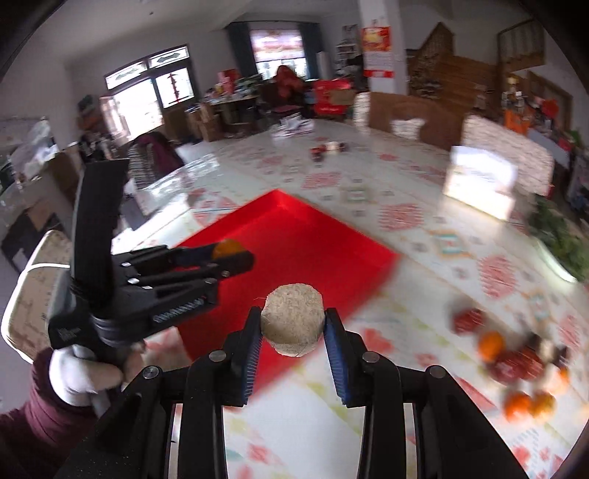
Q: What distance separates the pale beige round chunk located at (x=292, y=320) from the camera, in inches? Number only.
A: 4.0
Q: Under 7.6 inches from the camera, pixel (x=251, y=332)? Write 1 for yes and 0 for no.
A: 1
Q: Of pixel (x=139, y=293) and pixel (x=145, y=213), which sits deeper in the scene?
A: pixel (x=145, y=213)
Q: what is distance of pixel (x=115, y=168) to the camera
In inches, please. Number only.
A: 3.4
